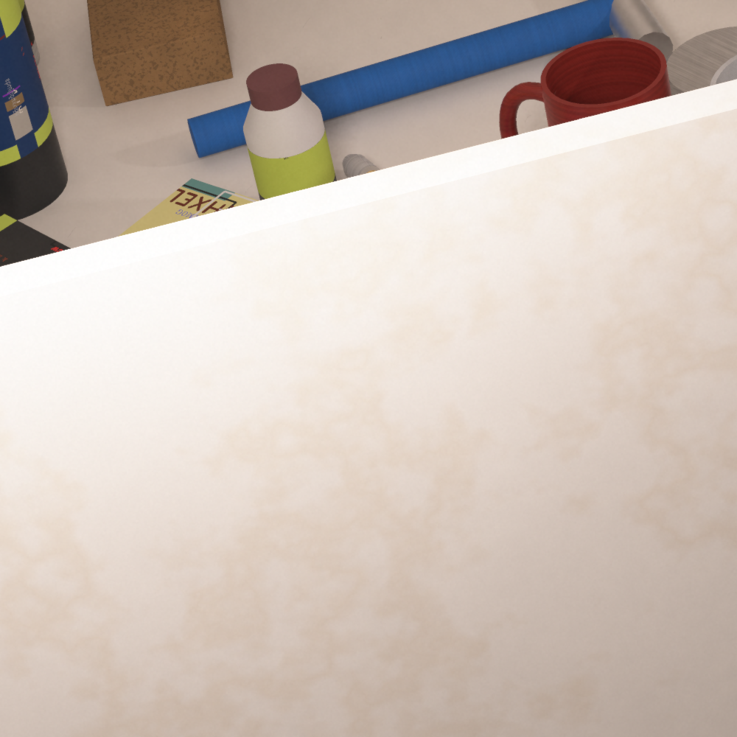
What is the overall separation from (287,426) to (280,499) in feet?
0.119

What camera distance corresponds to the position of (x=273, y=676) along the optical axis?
135.2cm

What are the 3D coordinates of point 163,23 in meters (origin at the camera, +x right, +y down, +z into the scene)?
(-0.130, -0.218, 2.042)

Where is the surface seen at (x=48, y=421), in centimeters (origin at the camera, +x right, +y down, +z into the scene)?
(-12.5, 2.1, 125.8)

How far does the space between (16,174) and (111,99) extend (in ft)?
0.407

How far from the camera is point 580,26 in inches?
78.01

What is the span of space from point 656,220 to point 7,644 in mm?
317

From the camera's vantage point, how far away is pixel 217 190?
1.797 meters

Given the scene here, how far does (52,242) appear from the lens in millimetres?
1885

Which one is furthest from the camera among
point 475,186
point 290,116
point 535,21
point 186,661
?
point 535,21

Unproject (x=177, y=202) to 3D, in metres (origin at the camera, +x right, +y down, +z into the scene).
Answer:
(-0.106, -0.093, 1.795)

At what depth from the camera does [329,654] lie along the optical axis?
135.1 cm

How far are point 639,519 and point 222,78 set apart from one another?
773mm

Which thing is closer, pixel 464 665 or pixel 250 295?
pixel 250 295

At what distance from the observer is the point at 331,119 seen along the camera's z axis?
198.4 cm

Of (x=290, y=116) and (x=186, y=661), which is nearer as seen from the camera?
(x=186, y=661)

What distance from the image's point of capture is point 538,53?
198.5 centimetres

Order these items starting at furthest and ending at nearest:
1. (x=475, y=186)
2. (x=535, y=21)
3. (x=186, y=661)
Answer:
1. (x=535, y=21)
2. (x=186, y=661)
3. (x=475, y=186)

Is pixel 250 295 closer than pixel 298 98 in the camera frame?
Yes

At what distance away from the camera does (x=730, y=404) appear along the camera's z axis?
1.312 m

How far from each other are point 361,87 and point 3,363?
76.1 centimetres

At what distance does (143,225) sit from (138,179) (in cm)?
19.1

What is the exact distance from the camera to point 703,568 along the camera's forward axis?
4.461 ft
